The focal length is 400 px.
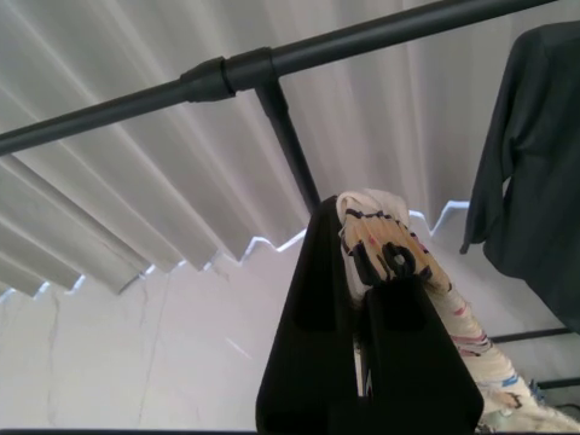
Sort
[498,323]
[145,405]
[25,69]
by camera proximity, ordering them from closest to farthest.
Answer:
1. [25,69]
2. [498,323]
3. [145,405]

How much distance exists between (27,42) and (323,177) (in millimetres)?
850

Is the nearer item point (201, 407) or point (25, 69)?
point (25, 69)

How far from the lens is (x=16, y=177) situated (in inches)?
49.12

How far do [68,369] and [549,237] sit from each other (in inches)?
67.25

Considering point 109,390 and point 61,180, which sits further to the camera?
point 109,390

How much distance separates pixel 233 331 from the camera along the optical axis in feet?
4.746

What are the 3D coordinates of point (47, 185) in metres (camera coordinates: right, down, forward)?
(-0.769, -0.102, 1.281)

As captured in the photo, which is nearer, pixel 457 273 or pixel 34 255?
pixel 457 273

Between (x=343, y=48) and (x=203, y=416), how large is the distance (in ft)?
4.278

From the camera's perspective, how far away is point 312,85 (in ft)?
3.362

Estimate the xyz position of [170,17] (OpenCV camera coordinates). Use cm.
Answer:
(-25.7, -43.4, 86.1)

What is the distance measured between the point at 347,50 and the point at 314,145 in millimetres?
863

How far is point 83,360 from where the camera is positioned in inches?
61.93

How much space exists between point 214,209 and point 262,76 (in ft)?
3.586

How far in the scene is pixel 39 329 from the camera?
1725 mm

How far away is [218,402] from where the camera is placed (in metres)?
1.319

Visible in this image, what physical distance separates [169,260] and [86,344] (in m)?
0.471

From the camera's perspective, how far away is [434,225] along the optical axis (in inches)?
56.40

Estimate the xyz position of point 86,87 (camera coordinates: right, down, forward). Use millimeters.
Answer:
(-494, -317, 976)

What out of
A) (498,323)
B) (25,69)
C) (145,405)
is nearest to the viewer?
(25,69)

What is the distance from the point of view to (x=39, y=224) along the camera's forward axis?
139.5cm

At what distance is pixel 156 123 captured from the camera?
1.096 m
